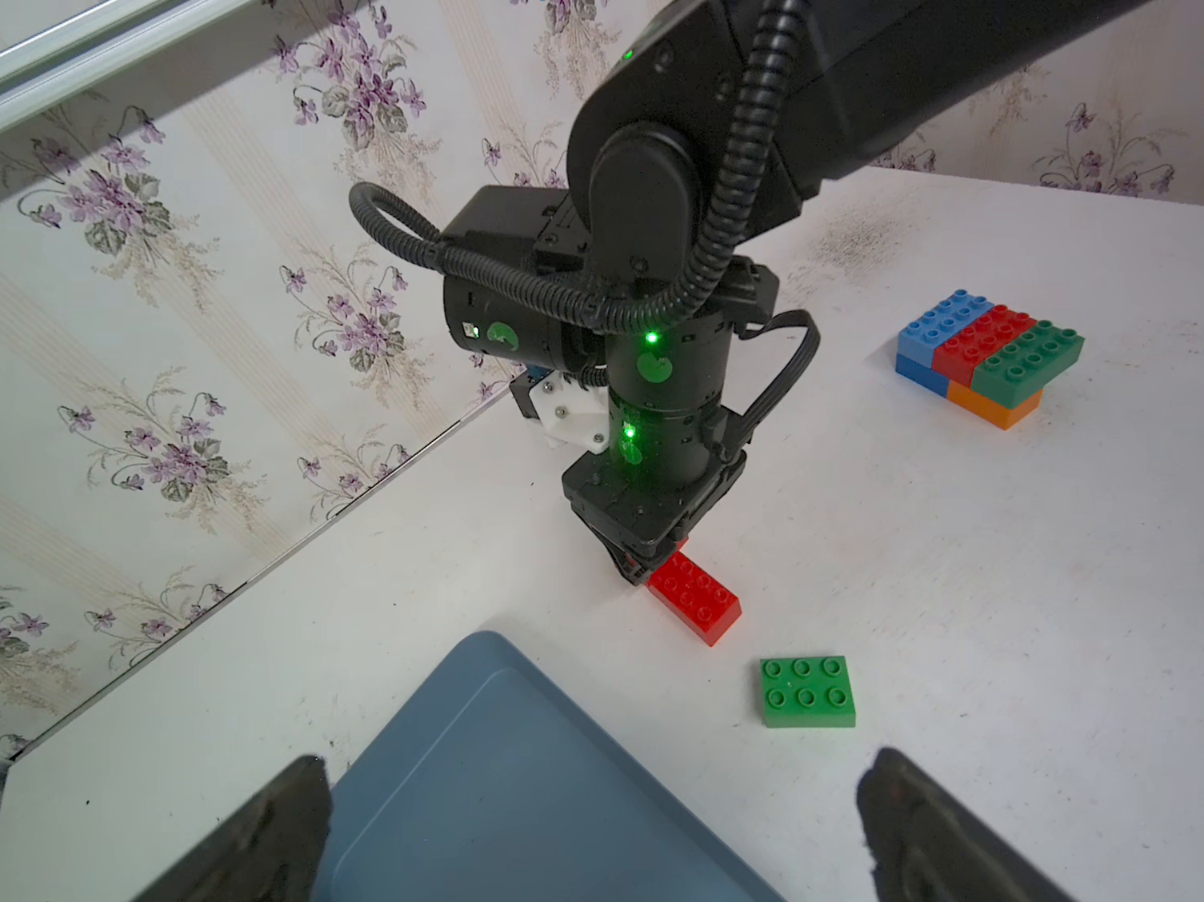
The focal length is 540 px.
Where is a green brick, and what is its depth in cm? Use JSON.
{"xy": [809, 697], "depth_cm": 30.4}
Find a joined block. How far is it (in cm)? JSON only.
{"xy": [1001, 325], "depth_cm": 39.7}
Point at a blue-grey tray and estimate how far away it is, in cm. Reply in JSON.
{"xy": [510, 844], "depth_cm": 32.3}
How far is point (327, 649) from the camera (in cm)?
47.1
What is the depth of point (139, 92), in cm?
40.8
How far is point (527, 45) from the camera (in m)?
0.54
